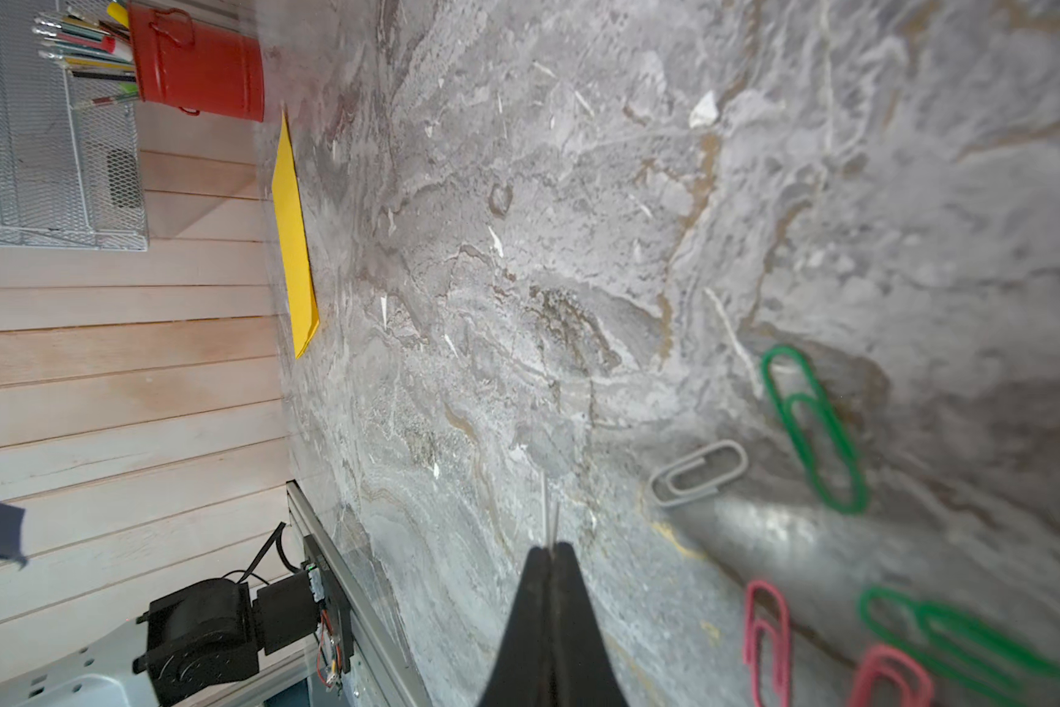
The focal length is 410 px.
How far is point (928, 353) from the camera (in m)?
0.063
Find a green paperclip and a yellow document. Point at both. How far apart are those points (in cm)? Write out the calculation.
Green paperclip: at (815, 402), depth ≈ 7.5 cm
Yellow document: at (301, 338), depth ≈ 46.0 cm
Gap in the image plane ≈ 33.0 cm
Depth gap = 46.0 - 7.5 = 38.5 cm
Distance = sqrt(gap in the image plane^2 + depth gap^2) = sqrt(33.0^2 + 38.5^2) = 50.7 cm
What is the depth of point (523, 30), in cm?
12.8
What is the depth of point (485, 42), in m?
0.144
